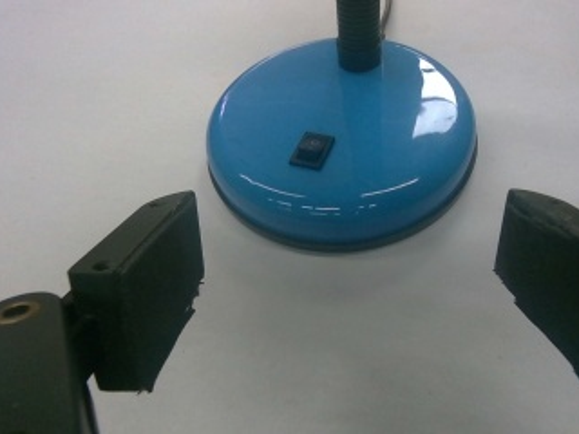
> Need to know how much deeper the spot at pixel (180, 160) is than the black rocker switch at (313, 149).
4.5 cm
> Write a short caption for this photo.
Gripper facing a blue lamp base
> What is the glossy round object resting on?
A pale, plain surface
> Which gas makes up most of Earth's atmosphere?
Nitrogen
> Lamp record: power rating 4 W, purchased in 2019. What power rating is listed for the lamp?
4 W
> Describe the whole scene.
A round, glossy blue base with a black switch and a dark ribbed neck stands on a pale, plain surface. Black gripper fingers reach in from the left and right sides of the view. Light reflects off the shiny blue top.
